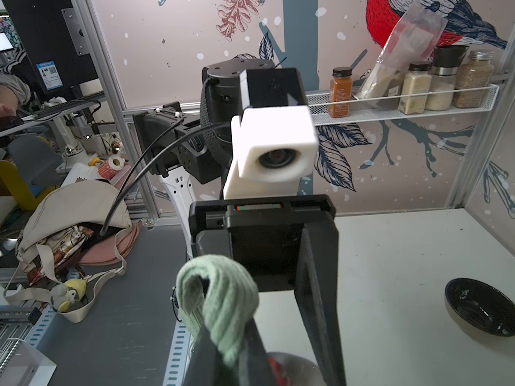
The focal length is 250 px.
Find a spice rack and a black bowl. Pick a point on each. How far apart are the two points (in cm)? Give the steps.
Spice rack: pixel (363, 113), depth: about 62.9 cm
Black bowl: pixel (476, 300), depth: about 53.4 cm
Gap in the image plane: about 43.3 cm
Depth gap = 62.9 - 53.4 = 9.5 cm
Total distance = sqrt(gap in the image plane^2 + depth gap^2) = sqrt(43.3^2 + 9.5^2) = 44.3 cm
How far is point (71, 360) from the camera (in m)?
0.568
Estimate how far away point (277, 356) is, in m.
0.214
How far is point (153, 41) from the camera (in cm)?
66.3
